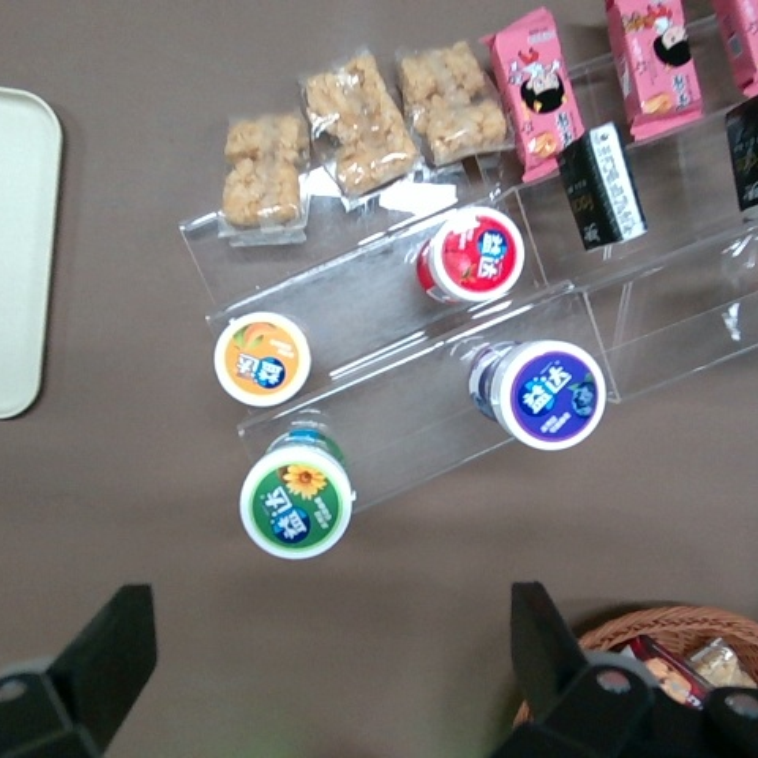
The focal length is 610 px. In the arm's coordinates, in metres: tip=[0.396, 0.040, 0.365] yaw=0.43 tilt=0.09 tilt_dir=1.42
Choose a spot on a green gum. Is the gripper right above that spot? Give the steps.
Green gum: pixel (296, 501)
Where the gripper would land: (344, 472)
Gap right in the picture ~ -0.024 m
Gap up in the picture ~ -0.013 m
Picture right, in the arm's axes = (cos(yaw), sin(yaw)) = (cos(0.43), sin(0.43)) = (0.909, 0.417)
Picture up, in the arm's axes = (-sin(yaw), cos(yaw)) = (-0.417, 0.909)
Move = gap right * picture right + gap up * picture up = -0.024 * (0.909, 0.417) + (-0.013) * (-0.417, 0.909) = (-0.016, -0.022) m
Goal = tip + move = (0.396, 0.040) + (-0.016, -0.022) = (0.380, 0.018) m
Distance to move = sqrt((-0.016)**2 + (-0.022)**2) = 0.027 m
Lined up (within 0.02 m)? 0.027 >= 0.02, so no
